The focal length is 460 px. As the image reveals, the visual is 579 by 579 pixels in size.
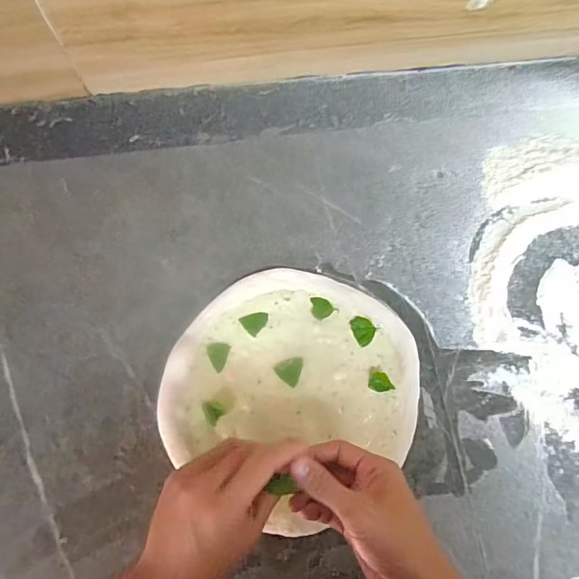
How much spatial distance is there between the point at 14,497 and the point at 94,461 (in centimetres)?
8.4

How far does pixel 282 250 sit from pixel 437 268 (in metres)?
0.202

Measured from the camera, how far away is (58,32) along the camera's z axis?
557 millimetres

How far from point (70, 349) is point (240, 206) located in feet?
0.893

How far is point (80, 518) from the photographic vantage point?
48.6 centimetres

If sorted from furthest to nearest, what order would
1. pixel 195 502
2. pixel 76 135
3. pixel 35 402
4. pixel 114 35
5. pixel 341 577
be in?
1. pixel 76 135
2. pixel 114 35
3. pixel 35 402
4. pixel 341 577
5. pixel 195 502

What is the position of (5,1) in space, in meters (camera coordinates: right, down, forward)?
(-0.312, -0.317, 0.502)

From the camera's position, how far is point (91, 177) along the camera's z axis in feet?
2.023

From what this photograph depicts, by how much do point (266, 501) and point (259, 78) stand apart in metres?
0.557

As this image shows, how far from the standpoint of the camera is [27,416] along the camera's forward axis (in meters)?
0.514

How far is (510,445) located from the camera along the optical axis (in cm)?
51.6

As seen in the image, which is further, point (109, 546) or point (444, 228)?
point (444, 228)

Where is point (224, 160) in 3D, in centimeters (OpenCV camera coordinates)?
(-8.9, -17.8, 62.6)

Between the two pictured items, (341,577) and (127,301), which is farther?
(127,301)

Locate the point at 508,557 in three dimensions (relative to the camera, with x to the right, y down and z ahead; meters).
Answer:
(0.232, 0.283, 0.480)

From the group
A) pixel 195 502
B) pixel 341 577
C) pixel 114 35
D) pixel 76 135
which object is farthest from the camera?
pixel 76 135

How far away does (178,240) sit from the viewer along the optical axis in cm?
58.2

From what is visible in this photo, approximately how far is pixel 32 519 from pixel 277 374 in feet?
0.970

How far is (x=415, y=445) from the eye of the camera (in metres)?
0.516

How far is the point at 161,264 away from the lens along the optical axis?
57.3 centimetres

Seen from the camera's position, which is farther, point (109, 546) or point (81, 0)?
point (81, 0)

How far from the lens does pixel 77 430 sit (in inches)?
20.20

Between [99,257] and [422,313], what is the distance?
408 mm
